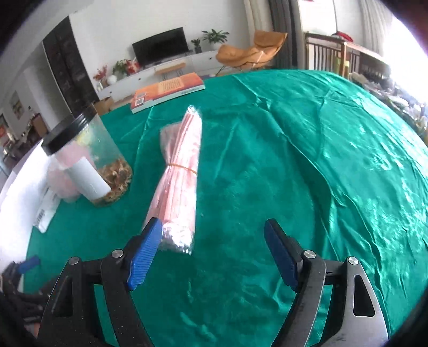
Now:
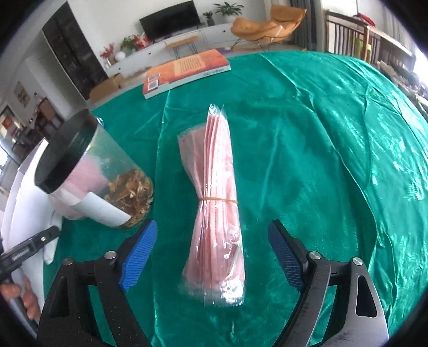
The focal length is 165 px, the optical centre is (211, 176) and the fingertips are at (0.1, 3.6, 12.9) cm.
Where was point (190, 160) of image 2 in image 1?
[166, 143]
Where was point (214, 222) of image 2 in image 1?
[175, 180]
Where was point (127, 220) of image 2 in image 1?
[107, 193]
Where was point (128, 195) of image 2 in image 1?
[111, 173]
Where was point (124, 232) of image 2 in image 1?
[104, 207]
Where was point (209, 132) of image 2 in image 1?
[184, 123]
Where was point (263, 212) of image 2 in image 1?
[216, 181]
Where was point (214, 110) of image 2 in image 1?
[192, 109]
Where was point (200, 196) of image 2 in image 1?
[168, 163]
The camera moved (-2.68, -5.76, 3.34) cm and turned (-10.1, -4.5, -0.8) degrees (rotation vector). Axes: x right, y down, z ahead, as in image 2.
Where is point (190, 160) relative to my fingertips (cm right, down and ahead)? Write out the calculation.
In image 1: (166, 143)
Lens distortion: small
Without the rotation = (166, 143) rotated by (10.1, 4.5, 0.8) degrees = (178, 112)
Parallax in y = 112 - 160 = -48 px
Pixels from centre = 112 - 176 = -64 px
Depth = (focal length · move down - pixels from centre · move ahead) / parallax = (165 · (-5.76) - (-64) · 3.34) / (-48) = (-950.4 - (-213.76)) / (-48) = -736.64 / (-48) = 15.3 cm
Right of the camera = (x - centre x) · depth / focal length = (190 - 211) · 15.3 / 165 = -1.9 cm
Down from the camera = (y - centre y) · depth / focal length = (160 - 176) · 15.3 / 165 = -1.5 cm
Offset = (right, down, depth) - fingertips = (-1.9, -1.5, 15.3) - (0.1, 3.6, 12.9) = (-2.0, -5.1, 2.4) cm
If I closed now, would that point be between the fingertips? no
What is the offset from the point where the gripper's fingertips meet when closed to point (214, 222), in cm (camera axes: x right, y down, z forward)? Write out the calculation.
In image 1: (175, 180)
Lens distortion: small
Without the rotation = (175, 180) rotated by (10.1, 4.5, 0.8) degrees = (188, 150)
Parallax in y = 150 - 222 = -72 px
Pixels from centre = 150 - 176 = -26 px
Depth = (focal length · move down - pixels from centre · move ahead) / parallax = (165 · (-5.76) - (-26) · 3.34) / (-72) = (-950.4 - (-86.84)) / (-72) = -863.56 / (-72) = 12.0 cm
Right of the camera = (x - centre x) · depth / focal length = (214 - 211) · 12.0 / 165 = 0.2 cm
Down from the camera = (y - centre y) · depth / focal length = (222 - 176) · 12.0 / 165 = 3.3 cm
Offset = (right, down, depth) - fingertips = (0.2, 3.3, 12.0) - (0.1, 3.6, 12.9) = (0.1, -0.3, -0.9) cm
If I closed now, would that point be between the fingertips? yes
